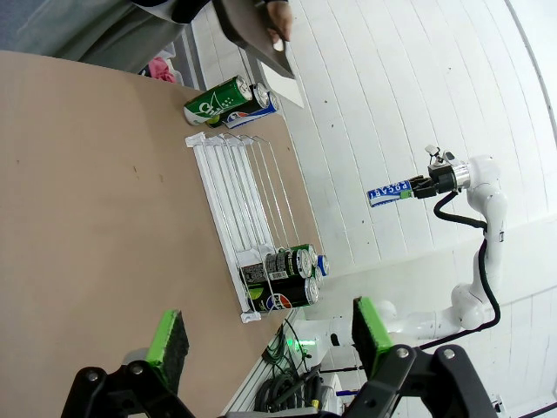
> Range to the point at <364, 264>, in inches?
It's about 70.2 inches away.
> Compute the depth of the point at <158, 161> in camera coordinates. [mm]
Estimated at 479 millimetres.
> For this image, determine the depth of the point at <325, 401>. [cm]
117.7 centimetres from the camera.
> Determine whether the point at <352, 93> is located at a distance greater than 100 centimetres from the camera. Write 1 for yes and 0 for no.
1
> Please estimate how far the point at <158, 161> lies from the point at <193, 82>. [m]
Close to 1.729 metres.
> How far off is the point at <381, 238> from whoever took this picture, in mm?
1692 millimetres, roughly.
